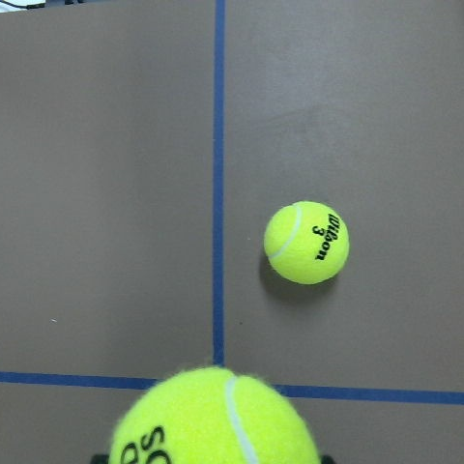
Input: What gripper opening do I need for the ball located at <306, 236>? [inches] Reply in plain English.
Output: A grasp on the ball located at <306, 236> requires a jaw opening of about 2.6 inches.
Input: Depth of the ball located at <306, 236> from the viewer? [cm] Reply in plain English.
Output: The ball located at <306, 236> is at a depth of 34.7 centimeters.
